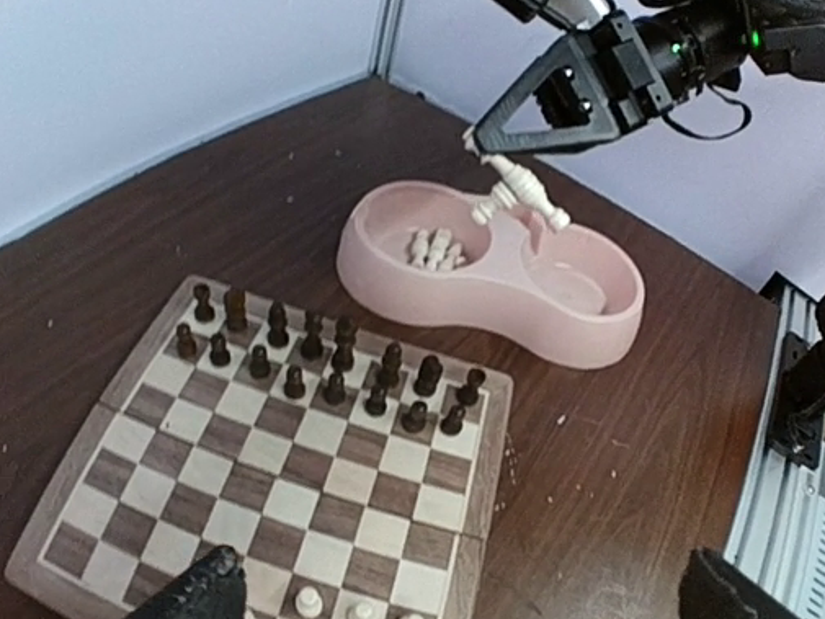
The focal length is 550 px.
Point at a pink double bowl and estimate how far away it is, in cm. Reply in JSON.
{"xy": [572, 267], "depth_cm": 57.5}
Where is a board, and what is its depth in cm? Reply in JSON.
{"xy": [195, 456], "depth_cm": 32.8}
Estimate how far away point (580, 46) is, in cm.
28.0
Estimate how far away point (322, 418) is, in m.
0.374
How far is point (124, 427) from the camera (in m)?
0.325
